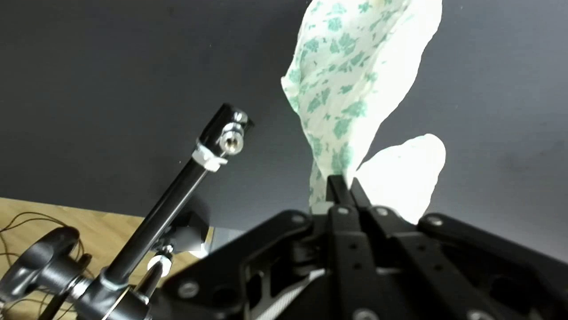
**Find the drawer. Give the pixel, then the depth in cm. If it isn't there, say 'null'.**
null

**Give me the range from the camera to the point at 66,104. A rough figure will do. Answer in a sentence.**
It's about 43 cm away.

**Can you see a stand? Reply YES or NO.**
YES

